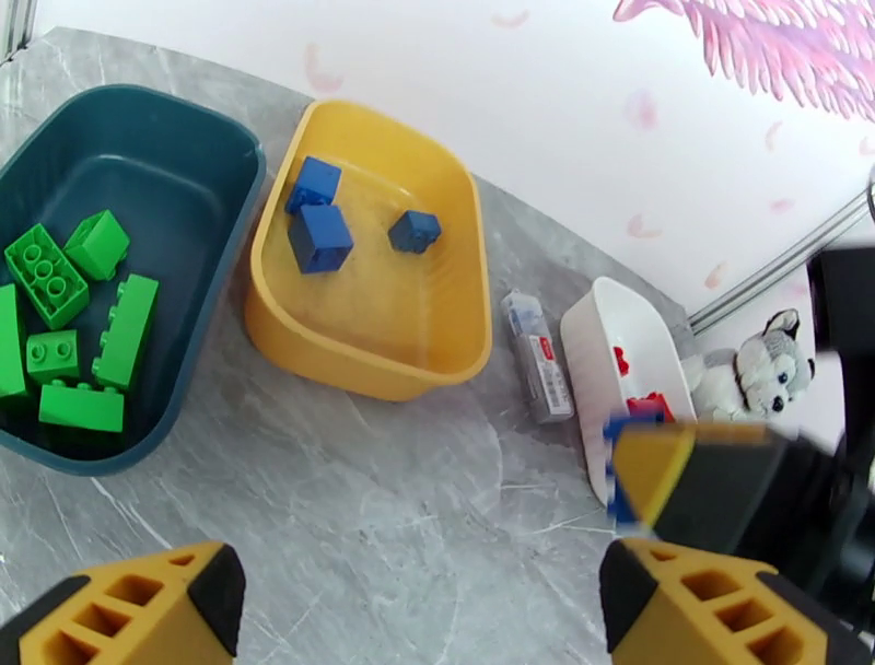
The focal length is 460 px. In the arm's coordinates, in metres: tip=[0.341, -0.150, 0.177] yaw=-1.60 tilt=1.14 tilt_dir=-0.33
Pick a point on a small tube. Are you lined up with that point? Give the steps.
Small tube: at (539, 356)
Where the gripper would land if lowered vertically: (255, 576)
Offset right in the picture ≈ 0.218 m
Offset up in the picture ≈ 0.202 m
Picture right, in the arm's axes = (cos(yaw), sin(yaw)) = (cos(-1.60), sin(-1.60)) = (-0.029, -1.000)
Picture up, in the arm's axes = (-sin(yaw), cos(yaw)) = (1.000, -0.029)
Move = offset right * picture right + offset up * picture up = 0.218 * (-0.029, -1.000) + 0.202 * (1.000, -0.029) = (0.196, -0.224) m
Target = tip + move = (0.341, -0.150) + (0.196, -0.224) = (0.537, -0.374) m
Length of the move = sqrt(0.196^2 + (-0.224)^2) = 0.298 m
Lined up (within 0.02 m)? 0.298 >= 0.02, so no
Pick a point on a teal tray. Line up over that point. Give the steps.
Teal tray: at (235, 153)
Where the gripper would land if lowered vertically: (255, 576)
Offset right in the picture ≈ -0.078 m
Offset up in the picture ≈ 0.249 m
Picture right, in the arm's axes = (cos(yaw), sin(yaw)) = (cos(-1.60), sin(-1.60)) = (-0.029, -1.000)
Picture up, in the arm's axes = (-sin(yaw), cos(yaw)) = (1.000, -0.029)
Move = offset right * picture right + offset up * picture up = -0.078 * (-0.029, -1.000) + 0.249 * (1.000, -0.029) = (0.251, 0.071) m
Target = tip + move = (0.341, -0.150) + (0.251, 0.071) = (0.592, -0.079) m
Length of the move = sqrt(0.251^2 + 0.071^2) = 0.261 m
Lined up before moving (within 0.02 m)? 0.261 >= 0.02, so no
